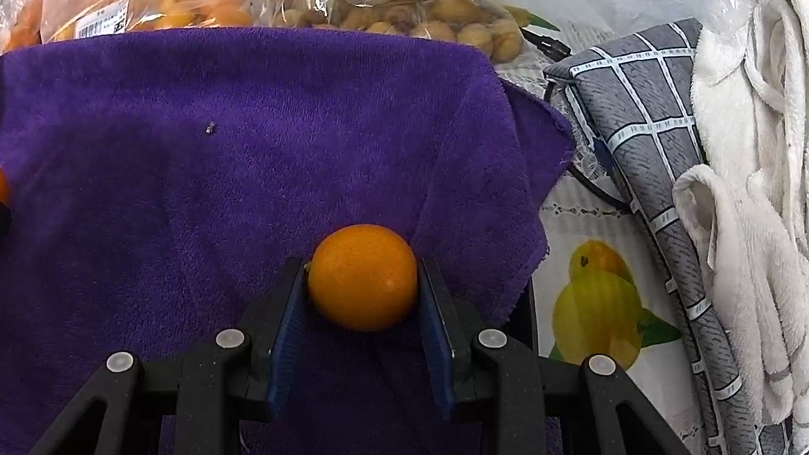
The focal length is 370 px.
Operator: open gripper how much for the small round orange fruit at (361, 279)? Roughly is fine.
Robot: 3 cm
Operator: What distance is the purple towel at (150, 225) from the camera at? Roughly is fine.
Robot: 14 cm
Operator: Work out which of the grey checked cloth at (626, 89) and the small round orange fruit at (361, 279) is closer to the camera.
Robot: The small round orange fruit
